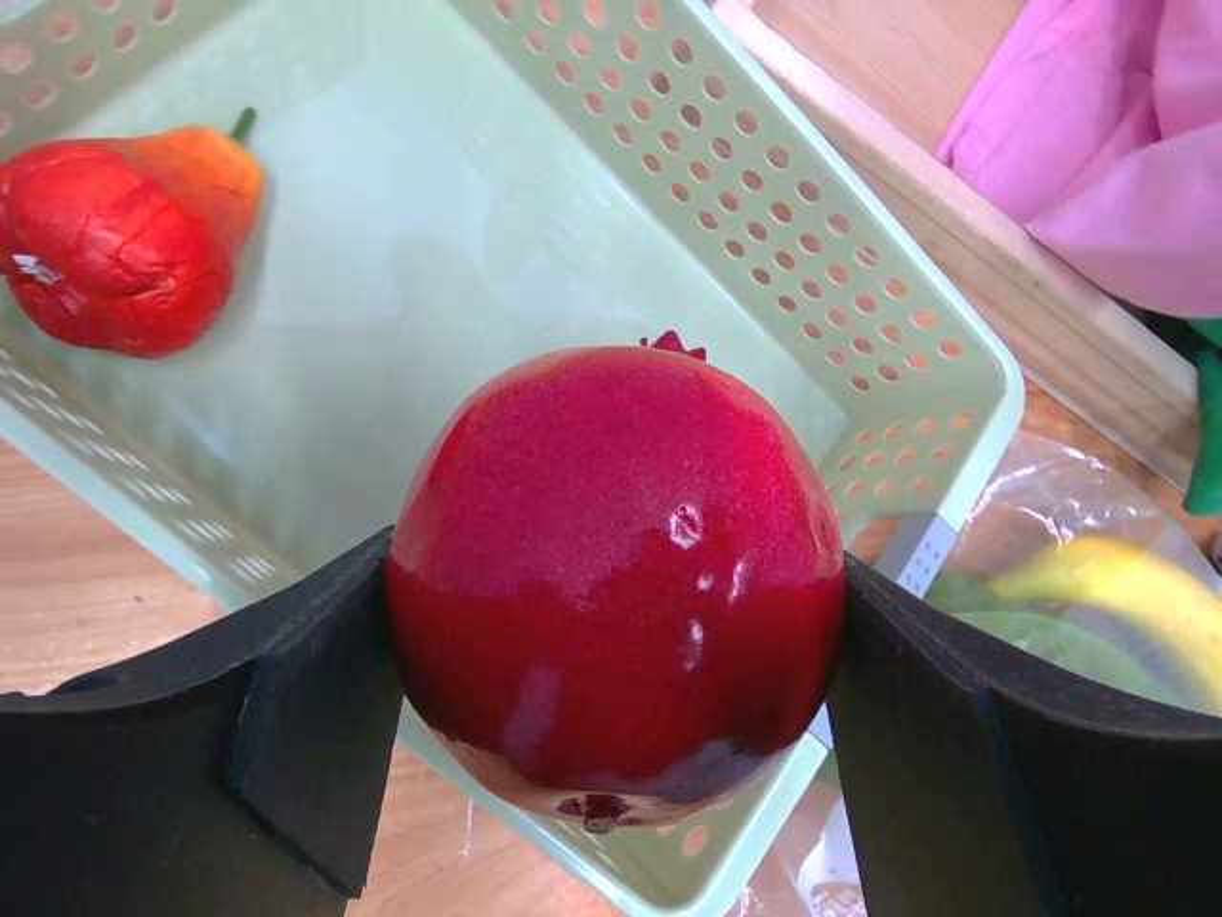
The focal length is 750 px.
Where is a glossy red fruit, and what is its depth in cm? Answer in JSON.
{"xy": [615, 575], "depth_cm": 9.2}
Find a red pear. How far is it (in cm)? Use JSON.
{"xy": [115, 230], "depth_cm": 18.4}
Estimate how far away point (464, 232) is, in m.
0.272
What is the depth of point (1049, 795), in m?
0.064
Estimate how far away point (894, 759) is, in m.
0.100
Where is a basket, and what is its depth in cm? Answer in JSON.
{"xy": [898, 344], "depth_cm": 27.3}
